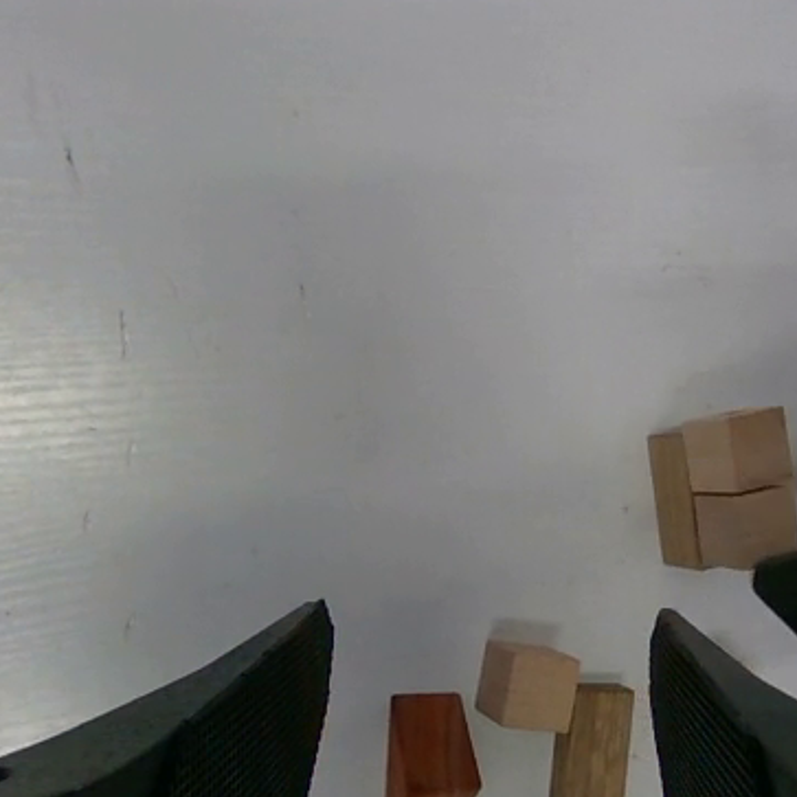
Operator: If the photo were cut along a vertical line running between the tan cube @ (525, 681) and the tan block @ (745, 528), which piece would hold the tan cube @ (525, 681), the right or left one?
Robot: Left.
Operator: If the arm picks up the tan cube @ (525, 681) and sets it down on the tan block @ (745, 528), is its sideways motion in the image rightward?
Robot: Yes.
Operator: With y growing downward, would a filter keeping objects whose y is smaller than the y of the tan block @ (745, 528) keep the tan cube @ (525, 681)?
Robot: No.
